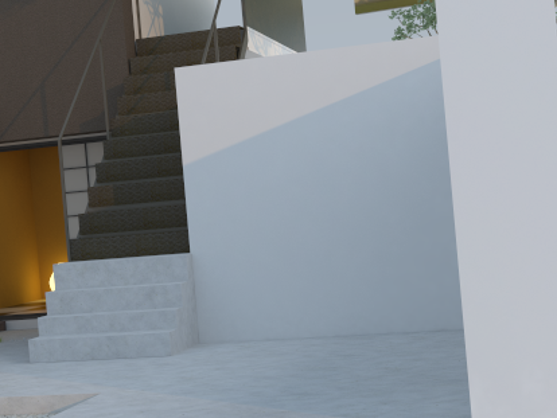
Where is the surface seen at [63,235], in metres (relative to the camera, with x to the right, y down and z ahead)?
(-2.89, 0.36, 15.84)

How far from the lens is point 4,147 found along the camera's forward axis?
13.0 m

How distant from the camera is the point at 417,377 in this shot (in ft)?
22.7

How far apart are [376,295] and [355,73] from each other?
1730mm

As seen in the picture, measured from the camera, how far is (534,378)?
16.7ft

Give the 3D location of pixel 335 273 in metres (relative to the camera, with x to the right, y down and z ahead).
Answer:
(0.44, 0.51, 9.36)

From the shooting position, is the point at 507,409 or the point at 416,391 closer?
the point at 507,409

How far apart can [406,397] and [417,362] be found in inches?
50.8

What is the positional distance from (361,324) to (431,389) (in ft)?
9.43

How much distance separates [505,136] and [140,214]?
18.0 ft

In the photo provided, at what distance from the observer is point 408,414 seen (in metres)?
5.75

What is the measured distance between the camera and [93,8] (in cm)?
1201

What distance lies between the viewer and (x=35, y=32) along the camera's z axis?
1215 cm

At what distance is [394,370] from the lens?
7260 mm

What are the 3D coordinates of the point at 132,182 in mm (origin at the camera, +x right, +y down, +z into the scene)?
(-1317, -243, 10658)

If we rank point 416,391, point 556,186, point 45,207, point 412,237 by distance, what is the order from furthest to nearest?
point 45,207
point 412,237
point 416,391
point 556,186

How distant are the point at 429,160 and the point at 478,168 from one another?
4064 mm

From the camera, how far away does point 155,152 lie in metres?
10.9

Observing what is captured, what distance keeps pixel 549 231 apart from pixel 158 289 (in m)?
4.74

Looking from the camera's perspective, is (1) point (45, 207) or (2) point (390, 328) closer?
(2) point (390, 328)

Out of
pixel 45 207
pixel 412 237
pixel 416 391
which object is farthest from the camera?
pixel 45 207

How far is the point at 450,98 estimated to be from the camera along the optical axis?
515 cm

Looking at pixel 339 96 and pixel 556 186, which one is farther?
pixel 339 96
